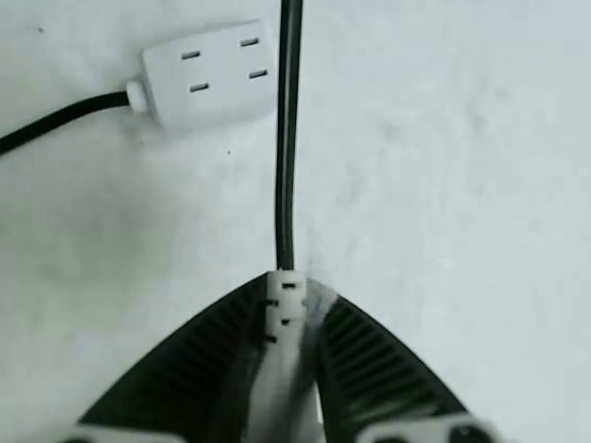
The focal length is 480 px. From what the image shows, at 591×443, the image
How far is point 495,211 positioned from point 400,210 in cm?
4.4

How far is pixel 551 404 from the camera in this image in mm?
204

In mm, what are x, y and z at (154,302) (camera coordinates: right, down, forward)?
(-54, 31, 189)

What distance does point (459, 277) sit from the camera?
0.204 metres

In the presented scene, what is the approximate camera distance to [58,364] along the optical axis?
18.2 centimetres

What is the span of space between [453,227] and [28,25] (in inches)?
7.42

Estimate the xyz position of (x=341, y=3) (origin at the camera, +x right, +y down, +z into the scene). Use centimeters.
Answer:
(2.0, -9.3, 20.7)

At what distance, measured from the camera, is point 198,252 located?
192 millimetres

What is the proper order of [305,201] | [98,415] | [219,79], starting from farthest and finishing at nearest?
[305,201], [219,79], [98,415]

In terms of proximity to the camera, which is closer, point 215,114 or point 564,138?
point 215,114

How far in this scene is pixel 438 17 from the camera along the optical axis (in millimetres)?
213

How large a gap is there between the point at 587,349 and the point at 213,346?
0.605 feet

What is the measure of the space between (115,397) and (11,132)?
0.464 ft

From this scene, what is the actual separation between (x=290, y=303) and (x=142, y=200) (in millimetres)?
98

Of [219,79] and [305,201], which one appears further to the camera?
[305,201]

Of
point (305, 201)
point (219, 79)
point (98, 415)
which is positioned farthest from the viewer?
point (305, 201)

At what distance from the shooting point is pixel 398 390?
0.296 feet

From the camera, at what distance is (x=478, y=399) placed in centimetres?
20.0

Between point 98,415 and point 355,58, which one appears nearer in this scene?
point 98,415

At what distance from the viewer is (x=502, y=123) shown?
0.698 ft

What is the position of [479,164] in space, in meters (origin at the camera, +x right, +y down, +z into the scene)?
(0.081, -0.025, 0.210)

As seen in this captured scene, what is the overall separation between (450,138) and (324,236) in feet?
0.234

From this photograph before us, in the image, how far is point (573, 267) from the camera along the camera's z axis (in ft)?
0.695
